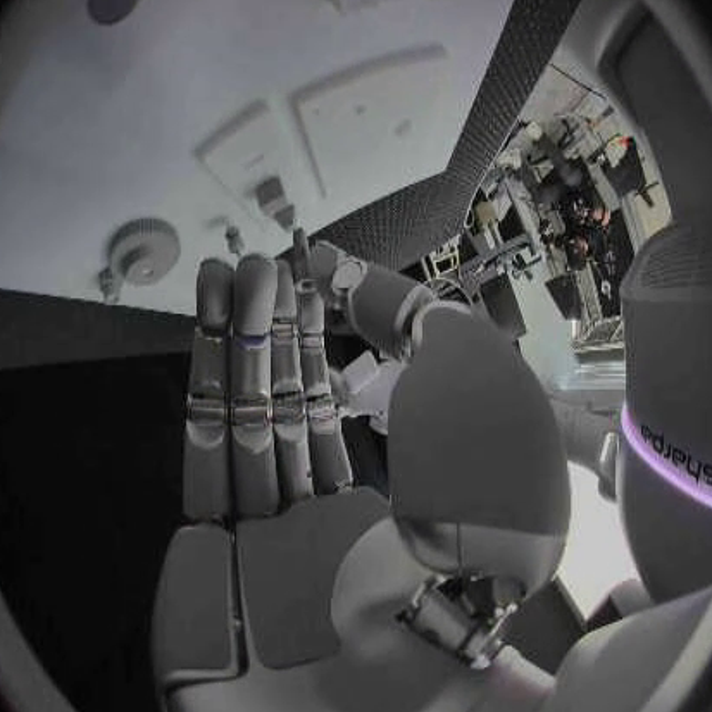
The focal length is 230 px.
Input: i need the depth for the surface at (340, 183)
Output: around 21.0 cm
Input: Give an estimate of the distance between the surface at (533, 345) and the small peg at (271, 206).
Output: around 371.1 cm
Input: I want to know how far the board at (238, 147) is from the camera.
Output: around 12.2 cm
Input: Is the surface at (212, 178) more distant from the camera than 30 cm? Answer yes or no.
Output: no
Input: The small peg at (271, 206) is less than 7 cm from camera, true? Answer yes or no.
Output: no
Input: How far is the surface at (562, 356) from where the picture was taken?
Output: around 250.8 cm
